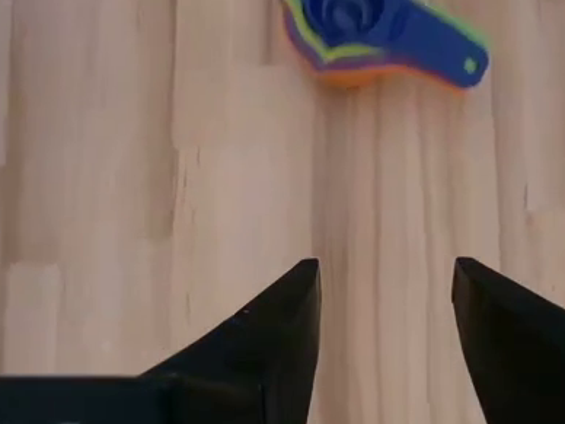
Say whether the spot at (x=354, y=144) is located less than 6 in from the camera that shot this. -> No.
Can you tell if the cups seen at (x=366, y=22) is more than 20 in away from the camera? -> No.
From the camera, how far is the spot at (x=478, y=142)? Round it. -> Roughly 14 in.
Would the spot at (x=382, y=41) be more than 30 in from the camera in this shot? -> No.
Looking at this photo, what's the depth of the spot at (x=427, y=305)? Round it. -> Roughly 14 in.
